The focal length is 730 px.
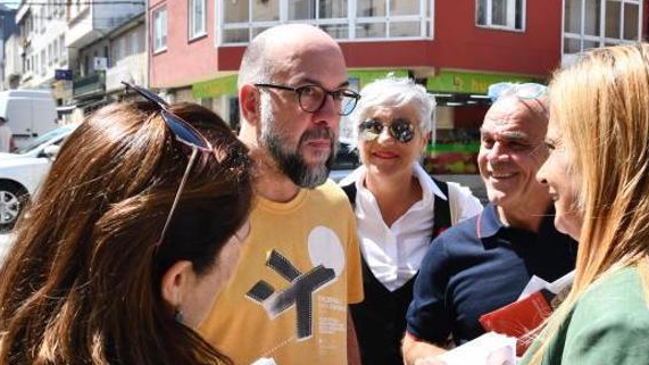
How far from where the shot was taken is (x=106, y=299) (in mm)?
1056

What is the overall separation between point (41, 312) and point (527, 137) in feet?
6.23

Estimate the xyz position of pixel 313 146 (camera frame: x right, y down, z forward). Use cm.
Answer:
(-4, -12, 232)

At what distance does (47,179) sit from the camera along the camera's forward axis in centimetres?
119

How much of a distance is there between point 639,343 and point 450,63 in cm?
1975

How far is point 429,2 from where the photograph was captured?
20088 mm

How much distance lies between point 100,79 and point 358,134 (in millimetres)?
34199

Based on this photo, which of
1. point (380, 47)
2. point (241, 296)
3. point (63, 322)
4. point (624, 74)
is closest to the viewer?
point (63, 322)

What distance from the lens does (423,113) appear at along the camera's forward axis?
311 centimetres

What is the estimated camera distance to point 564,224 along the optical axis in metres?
1.55

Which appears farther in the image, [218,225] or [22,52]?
[22,52]

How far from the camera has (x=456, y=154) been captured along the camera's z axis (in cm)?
2140

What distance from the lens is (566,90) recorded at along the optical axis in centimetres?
145

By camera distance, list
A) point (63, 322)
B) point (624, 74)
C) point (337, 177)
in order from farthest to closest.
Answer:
point (337, 177) → point (624, 74) → point (63, 322)

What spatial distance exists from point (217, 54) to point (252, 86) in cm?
2018

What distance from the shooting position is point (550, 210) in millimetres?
2485

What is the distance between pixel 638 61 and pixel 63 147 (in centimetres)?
104

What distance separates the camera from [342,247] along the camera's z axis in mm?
2414

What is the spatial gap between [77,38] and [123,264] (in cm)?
4017

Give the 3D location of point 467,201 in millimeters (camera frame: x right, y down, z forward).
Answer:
(613, 83, 3128)

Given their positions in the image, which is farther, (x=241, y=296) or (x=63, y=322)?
(x=241, y=296)

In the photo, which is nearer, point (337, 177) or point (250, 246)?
point (250, 246)

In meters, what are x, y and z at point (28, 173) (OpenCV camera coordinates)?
(-4.98, -0.15, 12.28)
